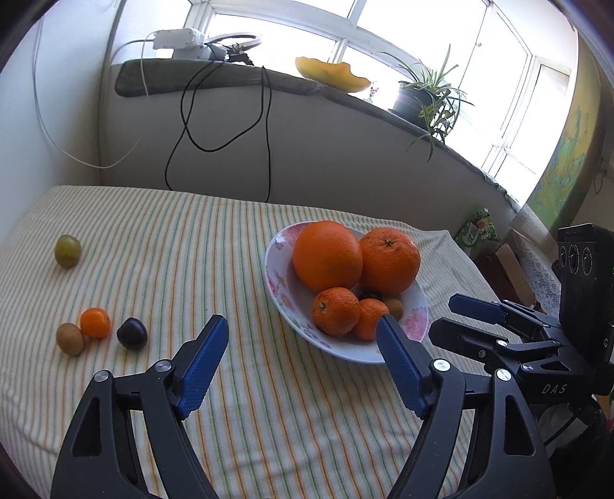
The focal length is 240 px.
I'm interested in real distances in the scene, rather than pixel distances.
> need distance the point at column 426, row 370 to the point at column 453, row 101
Roughly is fine. Spell it out.
sixty-eight centimetres
> Compared with the point at column 169, row 351, is the point at column 445, row 216 closer to the camera?
no
> The point at column 174, row 268 and the point at column 453, row 101: which of them is farther from the lens?
the point at column 453, row 101
